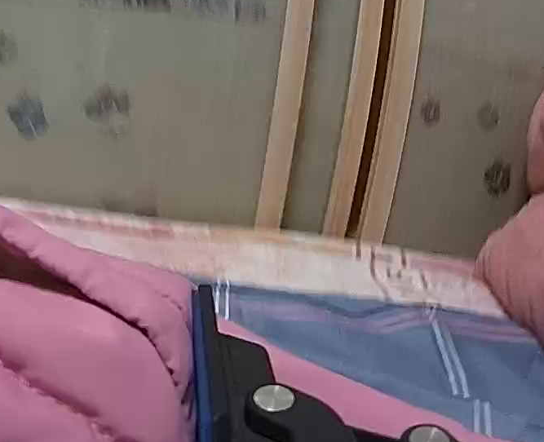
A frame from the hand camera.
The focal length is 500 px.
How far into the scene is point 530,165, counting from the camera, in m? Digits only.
0.889
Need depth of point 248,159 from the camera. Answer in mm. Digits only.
951
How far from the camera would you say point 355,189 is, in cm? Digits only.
103.8
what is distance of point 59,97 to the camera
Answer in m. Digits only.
0.863
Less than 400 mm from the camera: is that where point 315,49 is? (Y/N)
N
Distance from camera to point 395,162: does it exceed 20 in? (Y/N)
Y
